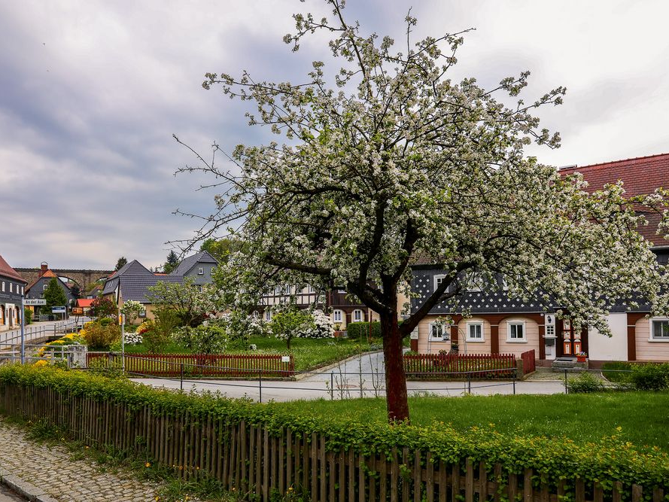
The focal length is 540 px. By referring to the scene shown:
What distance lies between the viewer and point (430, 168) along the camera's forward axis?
32.1 feet

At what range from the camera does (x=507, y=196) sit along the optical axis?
994 centimetres

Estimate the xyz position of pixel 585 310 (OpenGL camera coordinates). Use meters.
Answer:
(4.77, -1.13, -10.38)

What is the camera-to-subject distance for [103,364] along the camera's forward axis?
76.3 ft

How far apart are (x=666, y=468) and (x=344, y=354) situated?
28.0 metres

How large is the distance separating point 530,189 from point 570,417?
6.72m

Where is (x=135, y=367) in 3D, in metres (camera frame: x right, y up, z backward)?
(-10.15, -5.96, -27.53)

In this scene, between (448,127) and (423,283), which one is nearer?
(448,127)

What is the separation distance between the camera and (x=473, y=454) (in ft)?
19.3

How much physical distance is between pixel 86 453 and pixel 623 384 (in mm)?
17270

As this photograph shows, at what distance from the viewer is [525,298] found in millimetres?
10687

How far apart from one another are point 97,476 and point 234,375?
17.1m

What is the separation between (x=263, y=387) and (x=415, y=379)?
7.31 metres

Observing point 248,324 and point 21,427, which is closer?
point 248,324

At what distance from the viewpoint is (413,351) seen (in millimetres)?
31766

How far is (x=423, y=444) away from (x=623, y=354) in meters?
22.4

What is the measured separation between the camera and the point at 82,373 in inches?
532

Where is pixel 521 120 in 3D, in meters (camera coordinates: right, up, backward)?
(3.32, 2.33, -9.70)

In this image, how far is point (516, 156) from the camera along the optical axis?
383 inches

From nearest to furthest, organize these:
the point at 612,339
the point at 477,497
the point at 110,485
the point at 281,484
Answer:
the point at 477,497 < the point at 281,484 < the point at 110,485 < the point at 612,339

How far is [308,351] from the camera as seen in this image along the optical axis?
3451 centimetres

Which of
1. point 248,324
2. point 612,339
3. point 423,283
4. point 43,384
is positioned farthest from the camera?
point 423,283

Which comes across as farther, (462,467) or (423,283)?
(423,283)
